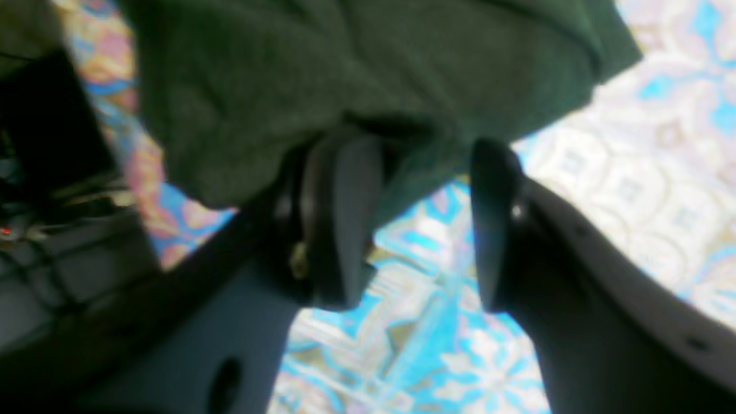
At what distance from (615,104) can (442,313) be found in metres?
0.13

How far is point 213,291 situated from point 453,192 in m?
0.14

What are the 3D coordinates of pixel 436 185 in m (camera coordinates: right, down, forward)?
(0.033, -0.010, 0.189)

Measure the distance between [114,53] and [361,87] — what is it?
0.406ft

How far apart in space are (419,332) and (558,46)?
151 mm

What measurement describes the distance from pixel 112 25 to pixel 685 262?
0.29m

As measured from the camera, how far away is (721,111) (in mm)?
159

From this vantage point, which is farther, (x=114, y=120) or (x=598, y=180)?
(x=114, y=120)

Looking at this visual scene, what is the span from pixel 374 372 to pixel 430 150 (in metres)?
0.12

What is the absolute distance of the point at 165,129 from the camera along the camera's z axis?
0.20m

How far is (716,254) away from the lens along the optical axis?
17.3 cm

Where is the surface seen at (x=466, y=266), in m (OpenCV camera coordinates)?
(0.049, 0.029, 0.200)

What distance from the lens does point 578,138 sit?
174mm

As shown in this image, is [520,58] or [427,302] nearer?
[520,58]

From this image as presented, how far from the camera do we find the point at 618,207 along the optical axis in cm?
17.7

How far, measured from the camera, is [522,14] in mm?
163

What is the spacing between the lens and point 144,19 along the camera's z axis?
0.645ft

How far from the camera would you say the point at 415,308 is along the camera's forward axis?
0.21 m

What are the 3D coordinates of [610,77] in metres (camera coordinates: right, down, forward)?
(0.104, -0.056, 0.164)

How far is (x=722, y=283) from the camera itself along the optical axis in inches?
6.90
